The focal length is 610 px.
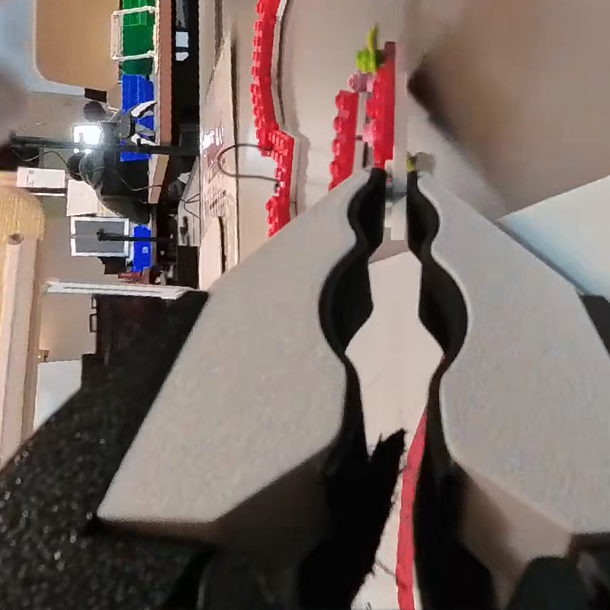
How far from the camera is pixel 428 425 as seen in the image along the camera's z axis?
0.253 ft

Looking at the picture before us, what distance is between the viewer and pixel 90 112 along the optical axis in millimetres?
2827

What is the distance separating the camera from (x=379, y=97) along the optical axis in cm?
15.4

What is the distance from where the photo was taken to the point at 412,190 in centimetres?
12.0

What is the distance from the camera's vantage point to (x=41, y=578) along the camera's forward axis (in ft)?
0.219
